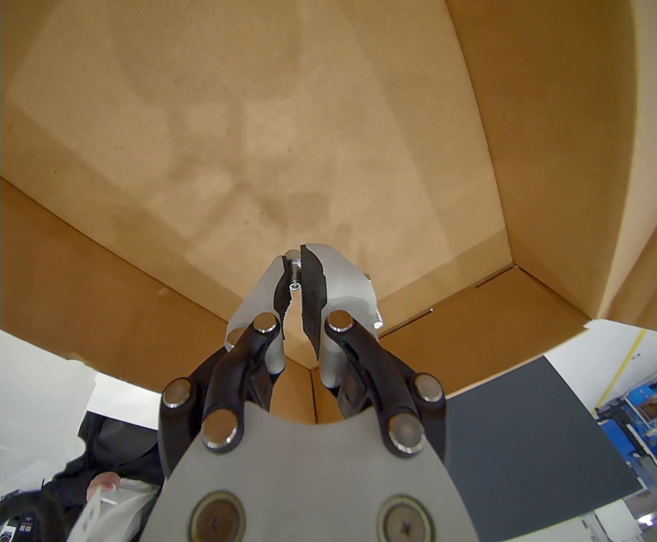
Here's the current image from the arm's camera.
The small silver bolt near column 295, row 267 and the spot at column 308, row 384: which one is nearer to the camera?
the small silver bolt near column 295, row 267
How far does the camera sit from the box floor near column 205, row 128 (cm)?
approximately 10.9 cm
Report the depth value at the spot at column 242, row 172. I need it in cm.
approximately 12.3 cm
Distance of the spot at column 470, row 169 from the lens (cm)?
approximately 13.5 cm
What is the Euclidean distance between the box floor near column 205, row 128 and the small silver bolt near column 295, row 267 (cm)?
approximately 7.6 cm
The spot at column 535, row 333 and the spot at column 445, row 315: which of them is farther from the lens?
the spot at column 445, row 315
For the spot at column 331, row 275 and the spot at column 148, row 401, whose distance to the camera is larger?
the spot at column 148, row 401
